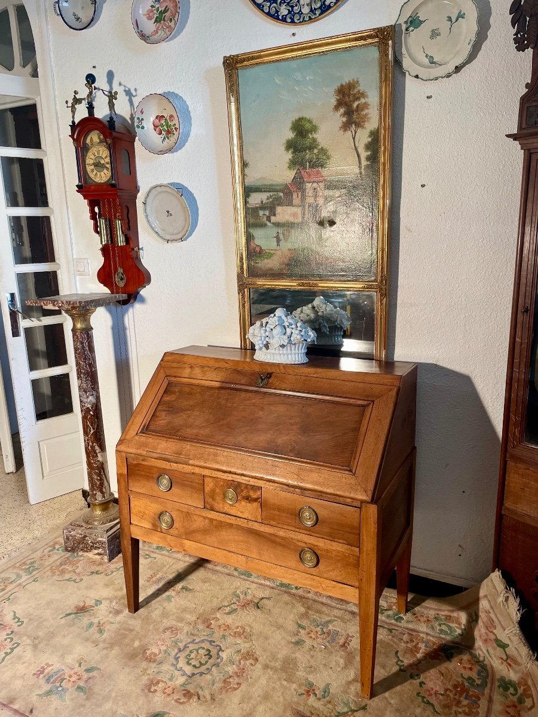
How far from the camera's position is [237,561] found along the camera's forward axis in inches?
81.1

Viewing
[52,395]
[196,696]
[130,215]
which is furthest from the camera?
[52,395]

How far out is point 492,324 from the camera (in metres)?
2.14

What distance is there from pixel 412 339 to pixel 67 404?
7.66ft

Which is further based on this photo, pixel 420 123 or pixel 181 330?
pixel 181 330

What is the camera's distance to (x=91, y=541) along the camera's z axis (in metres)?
2.76

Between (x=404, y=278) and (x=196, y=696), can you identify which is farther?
(x=404, y=278)

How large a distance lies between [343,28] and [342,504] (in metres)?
1.95

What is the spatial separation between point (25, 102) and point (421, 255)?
251cm

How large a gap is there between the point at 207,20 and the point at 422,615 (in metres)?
2.93

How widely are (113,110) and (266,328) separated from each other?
4.87ft

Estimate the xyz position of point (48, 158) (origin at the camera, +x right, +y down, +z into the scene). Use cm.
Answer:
(-131, -118, 302)

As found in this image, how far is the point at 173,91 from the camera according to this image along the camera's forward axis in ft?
8.46

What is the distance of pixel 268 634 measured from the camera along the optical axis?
7.14ft

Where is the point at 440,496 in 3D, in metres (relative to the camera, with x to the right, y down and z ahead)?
(0.80, 0.64, 2.38)

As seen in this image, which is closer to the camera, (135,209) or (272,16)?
(272,16)

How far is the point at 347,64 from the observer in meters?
2.14

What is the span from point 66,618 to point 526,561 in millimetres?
1969

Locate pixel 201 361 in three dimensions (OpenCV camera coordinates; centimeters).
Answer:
(-31, 1, 232)

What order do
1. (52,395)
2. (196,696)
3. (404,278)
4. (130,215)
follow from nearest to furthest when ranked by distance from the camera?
(196,696)
(404,278)
(130,215)
(52,395)

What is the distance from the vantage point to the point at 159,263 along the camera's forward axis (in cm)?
284

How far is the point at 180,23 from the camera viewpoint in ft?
8.13

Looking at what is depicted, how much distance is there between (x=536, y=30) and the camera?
161cm
